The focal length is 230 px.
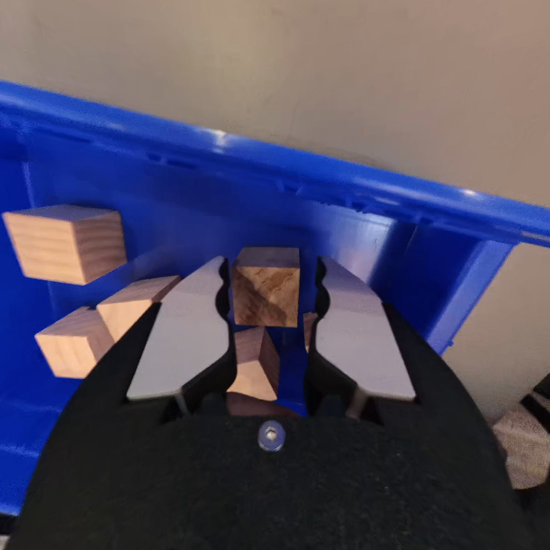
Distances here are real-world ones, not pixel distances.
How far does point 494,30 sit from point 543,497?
15.00 inches

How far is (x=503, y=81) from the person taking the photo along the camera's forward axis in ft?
0.390

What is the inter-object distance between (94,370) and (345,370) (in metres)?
0.072

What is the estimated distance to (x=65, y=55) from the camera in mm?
131

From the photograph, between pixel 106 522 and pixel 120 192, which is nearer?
pixel 106 522

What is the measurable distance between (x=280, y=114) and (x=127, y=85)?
0.091m

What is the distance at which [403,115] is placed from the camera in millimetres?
128

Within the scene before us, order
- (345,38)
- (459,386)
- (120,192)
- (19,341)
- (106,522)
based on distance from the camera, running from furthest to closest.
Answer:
(19,341)
(120,192)
(345,38)
(459,386)
(106,522)

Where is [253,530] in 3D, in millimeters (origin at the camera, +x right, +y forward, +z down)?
(-4, 38, 42)

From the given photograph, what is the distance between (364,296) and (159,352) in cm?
7.7

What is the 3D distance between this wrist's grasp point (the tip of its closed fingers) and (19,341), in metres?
0.211

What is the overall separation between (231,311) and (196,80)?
0.496 feet

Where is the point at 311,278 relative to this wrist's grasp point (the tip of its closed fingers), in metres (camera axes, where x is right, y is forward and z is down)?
(0.028, 0.026, 0.012)

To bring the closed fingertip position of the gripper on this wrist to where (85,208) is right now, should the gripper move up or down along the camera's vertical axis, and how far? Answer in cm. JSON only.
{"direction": "up", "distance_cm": 3.6}

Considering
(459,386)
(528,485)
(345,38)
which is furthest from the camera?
(528,485)

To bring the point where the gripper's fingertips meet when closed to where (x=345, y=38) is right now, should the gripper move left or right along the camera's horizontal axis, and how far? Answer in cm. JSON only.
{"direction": "right", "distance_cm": 3.7}

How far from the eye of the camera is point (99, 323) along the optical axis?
17.2cm

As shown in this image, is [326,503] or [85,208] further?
[85,208]

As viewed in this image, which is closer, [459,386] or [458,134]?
[459,386]

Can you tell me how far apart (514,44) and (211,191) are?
17.4 centimetres

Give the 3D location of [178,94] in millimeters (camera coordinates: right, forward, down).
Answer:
(-56, 134, -105)

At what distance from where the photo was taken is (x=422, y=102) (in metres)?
0.125

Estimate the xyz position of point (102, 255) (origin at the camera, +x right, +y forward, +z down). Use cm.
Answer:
(-11.3, 15.1, -1.3)

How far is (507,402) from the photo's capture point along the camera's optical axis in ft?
0.657

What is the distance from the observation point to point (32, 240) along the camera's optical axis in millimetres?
132

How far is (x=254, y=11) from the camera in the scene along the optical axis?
117 mm

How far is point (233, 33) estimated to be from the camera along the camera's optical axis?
0.398 feet
